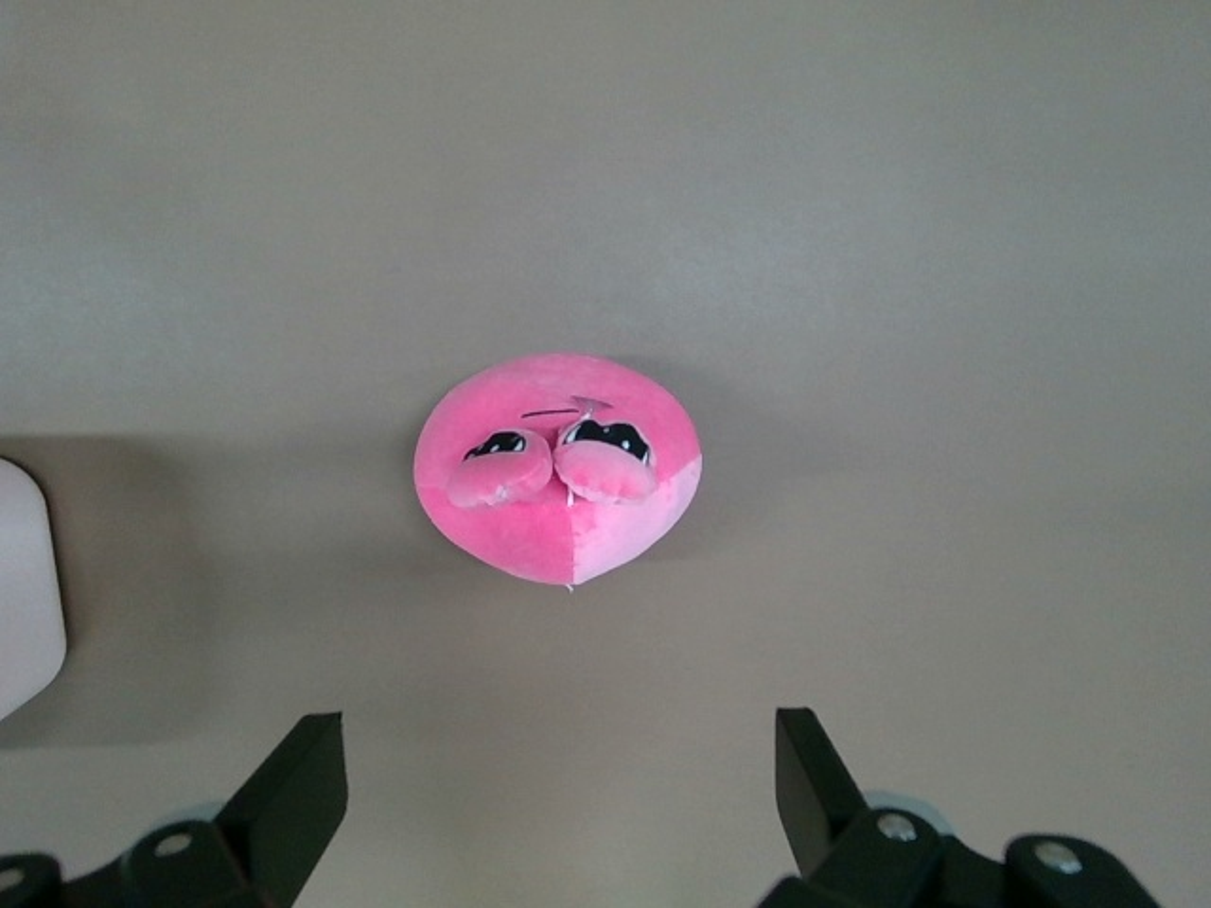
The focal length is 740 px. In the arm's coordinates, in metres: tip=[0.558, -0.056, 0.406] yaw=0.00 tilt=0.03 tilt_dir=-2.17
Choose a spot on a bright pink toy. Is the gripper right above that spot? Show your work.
Bright pink toy: pixel (557, 462)
Where the gripper would land: (593, 507)
Error right in the image ≈ -0.019 m
Error up in the image ≈ 0.023 m
Image right, in the arm's axes = (cos(yaw), sin(yaw)) = (cos(0.00), sin(0.00)) = (1.000, 0.000)
Image up, in the arm's axes = (-sin(yaw), cos(yaw)) = (0.000, 1.000)
Move = error right × image right + error up × image up = -0.019 × (1.000, 0.000) + 0.023 × (0.000, 1.000) = (-0.019, 0.023) m
Goal = tip + move = (0.558, -0.056) + (-0.019, 0.023) = (0.539, -0.033) m
Length of the move = √((-0.019)² + 0.023²) = 0.030 m
Lined up (within 0.02 m)? 0.030 ≥ 0.02, so no
